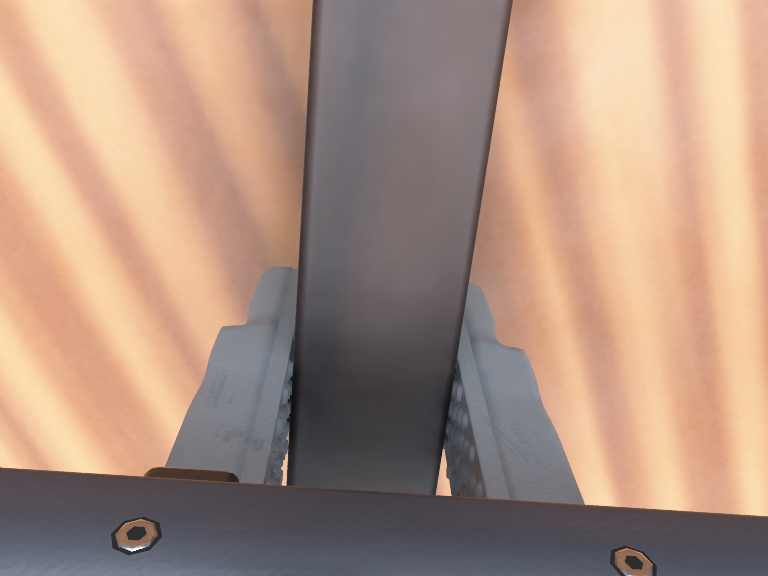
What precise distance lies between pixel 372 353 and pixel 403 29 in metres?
0.055

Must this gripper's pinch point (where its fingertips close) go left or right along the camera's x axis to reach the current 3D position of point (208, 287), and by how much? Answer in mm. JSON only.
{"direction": "left", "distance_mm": 44}

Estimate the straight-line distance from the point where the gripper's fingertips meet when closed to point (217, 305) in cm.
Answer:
4.7

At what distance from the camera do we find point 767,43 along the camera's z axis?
0.158 metres

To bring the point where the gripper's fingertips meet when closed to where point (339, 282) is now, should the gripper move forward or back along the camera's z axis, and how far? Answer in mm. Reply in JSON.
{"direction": "back", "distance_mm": 46}

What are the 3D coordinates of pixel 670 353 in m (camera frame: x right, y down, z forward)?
(0.081, 0.019, 0.194)

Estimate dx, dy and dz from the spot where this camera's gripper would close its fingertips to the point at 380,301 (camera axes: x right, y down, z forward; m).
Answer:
(0.003, -0.003, -0.045)

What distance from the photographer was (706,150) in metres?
0.168

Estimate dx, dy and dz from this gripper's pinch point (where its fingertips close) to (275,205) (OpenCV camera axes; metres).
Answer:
(-0.024, -0.026, 0.009)

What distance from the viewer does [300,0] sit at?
15.2 centimetres

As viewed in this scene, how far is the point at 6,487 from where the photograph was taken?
7.1 centimetres

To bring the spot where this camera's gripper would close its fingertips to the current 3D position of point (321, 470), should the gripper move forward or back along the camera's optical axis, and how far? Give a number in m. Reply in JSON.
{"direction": "back", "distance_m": 0.032}

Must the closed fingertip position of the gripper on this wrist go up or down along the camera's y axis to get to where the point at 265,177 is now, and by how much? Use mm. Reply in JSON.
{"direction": "up", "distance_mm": 33}

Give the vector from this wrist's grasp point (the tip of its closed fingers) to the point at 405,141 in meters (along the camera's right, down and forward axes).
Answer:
(0.007, -0.029, -0.055)

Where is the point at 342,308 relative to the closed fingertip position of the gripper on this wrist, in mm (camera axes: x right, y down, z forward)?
(-4, -2, -45)

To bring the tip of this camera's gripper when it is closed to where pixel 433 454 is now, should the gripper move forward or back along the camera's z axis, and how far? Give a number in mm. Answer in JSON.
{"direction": "back", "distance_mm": 33}

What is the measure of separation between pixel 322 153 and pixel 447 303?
3.4cm

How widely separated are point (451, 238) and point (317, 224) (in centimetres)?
2.3

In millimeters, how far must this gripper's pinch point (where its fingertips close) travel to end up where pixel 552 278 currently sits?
53

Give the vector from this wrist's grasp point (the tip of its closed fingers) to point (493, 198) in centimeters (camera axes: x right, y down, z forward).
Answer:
(3.1, -2.8, 0.9)
